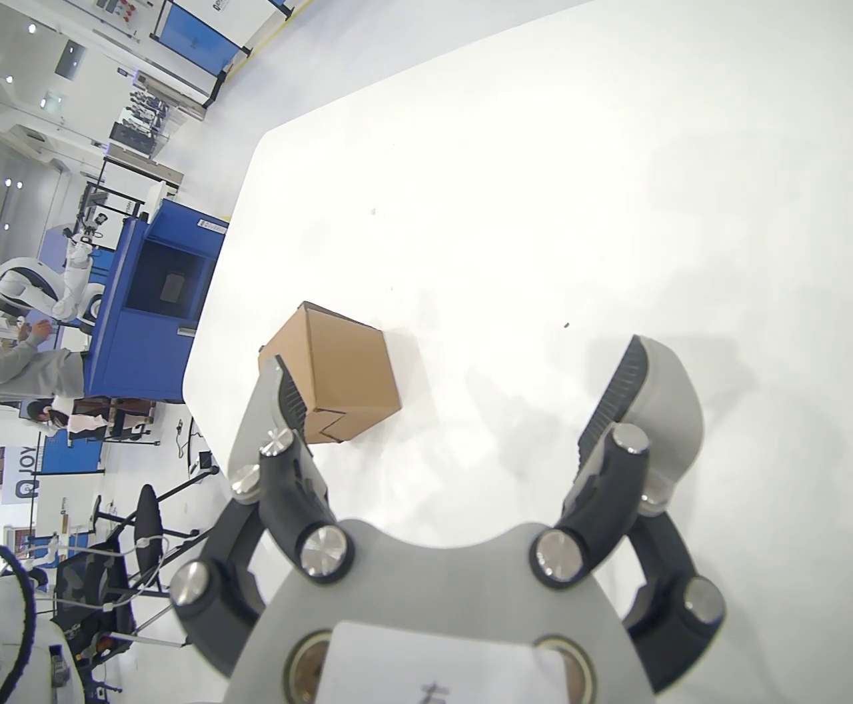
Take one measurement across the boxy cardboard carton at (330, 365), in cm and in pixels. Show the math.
Actual span ≈ 11.6 cm
Opposite edges: (295, 310), (370, 427)
Span in pixels = √((370 − 295)² + (427 − 310)²) = 139 px
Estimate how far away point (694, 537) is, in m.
0.147
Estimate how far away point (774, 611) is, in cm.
12.3
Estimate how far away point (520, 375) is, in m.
0.215
